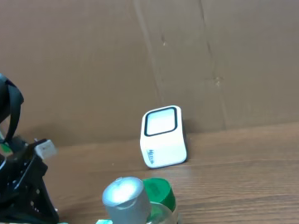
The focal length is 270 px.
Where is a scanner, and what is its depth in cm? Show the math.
Location: (162, 136)
Opposite edges: (140, 140), (184, 133)
Apparent size = √((184 - 140)² + (140 - 133)²) = 45 px
Physical size ≈ 9.1 cm
Distance from the camera = focal length · physical size / apparent size = 270 · 9.1 / 45 = 54.6 cm
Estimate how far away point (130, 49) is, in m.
0.628
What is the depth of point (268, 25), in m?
0.502
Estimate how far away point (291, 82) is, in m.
0.537
